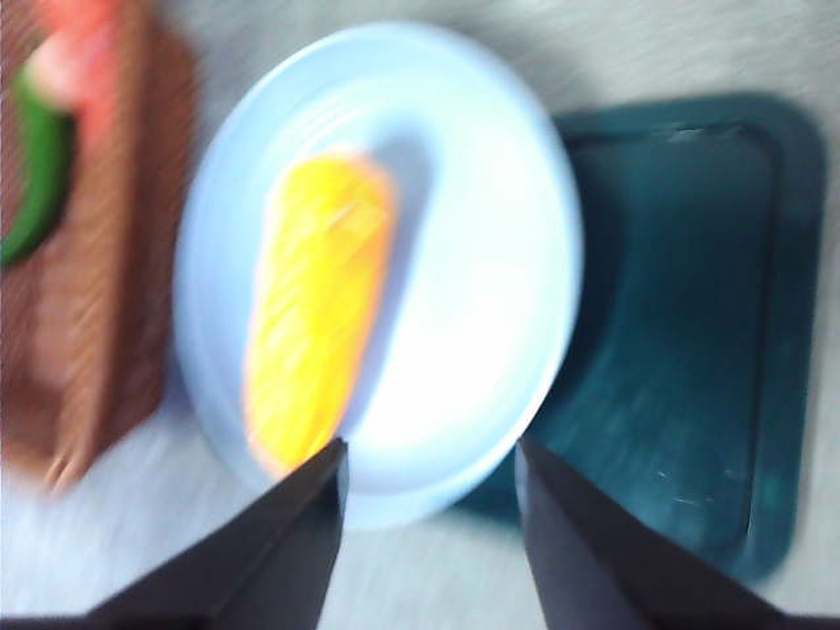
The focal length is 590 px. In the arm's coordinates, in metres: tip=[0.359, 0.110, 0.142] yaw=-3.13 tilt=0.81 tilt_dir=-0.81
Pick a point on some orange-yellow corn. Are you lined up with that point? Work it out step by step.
Orange-yellow corn: at (331, 215)
Going straight down, the gripper lands at: (605, 444)
Error right in the image ≈ -0.078 m
Error up in the image ≈ 0.081 m
Image right, in the arm's axes = (cos(yaw), sin(yaw)) = (cos(-3.13), sin(-3.13)) = (-1.000, -0.012)
Image up, in the arm's axes = (-sin(yaw), cos(yaw)) = (0.012, -1.000)
Move = error right × image right + error up × image up = -0.078 × (-1.000, -0.012) + 0.081 × (0.012, -1.000) = (0.079, -0.080) m
Goal = tip + move = (0.359, 0.110) + (0.079, -0.080) = (0.438, 0.030) m
Distance to move = √(0.079² + (-0.080)²) = 0.112 m
Lined up (within 0.02 m)? 0.112 ≥ 0.02, so no
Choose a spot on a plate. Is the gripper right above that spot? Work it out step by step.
Plate: at (467, 344)
Going straight down, the gripper lands at: (605, 444)
Error right in the image ≈ -0.051 m
Error up in the image ≈ 0.038 m
Image right, in the arm's axes = (cos(yaw), sin(yaw)) = (cos(-3.13), sin(-3.13)) = (-1.000, -0.012)
Image up, in the arm's axes = (-sin(yaw), cos(yaw)) = (0.012, -1.000)
Move = error right × image right + error up × image up = -0.051 × (-1.000, -0.012) + 0.038 × (0.012, -1.000) = (0.051, -0.037) m
Goal = tip + move = (0.359, 0.110) + (0.051, -0.037) = (0.410, 0.073) m
Distance to move = √(0.051² + (-0.037)²) = 0.063 m
Lined up (within 0.02 m)? 0.063 ≥ 0.02, so no
